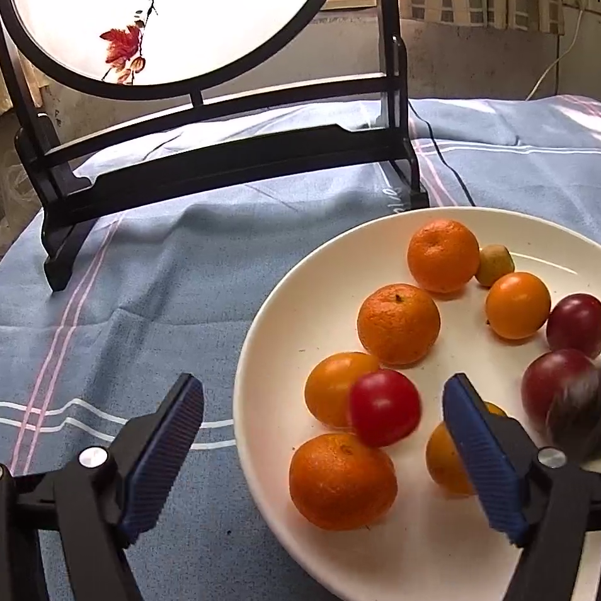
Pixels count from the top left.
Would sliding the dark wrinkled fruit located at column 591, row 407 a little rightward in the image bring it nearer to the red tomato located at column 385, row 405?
no
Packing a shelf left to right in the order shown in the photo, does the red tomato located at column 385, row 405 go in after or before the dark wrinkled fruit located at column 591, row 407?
before
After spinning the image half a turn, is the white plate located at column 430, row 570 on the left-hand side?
yes
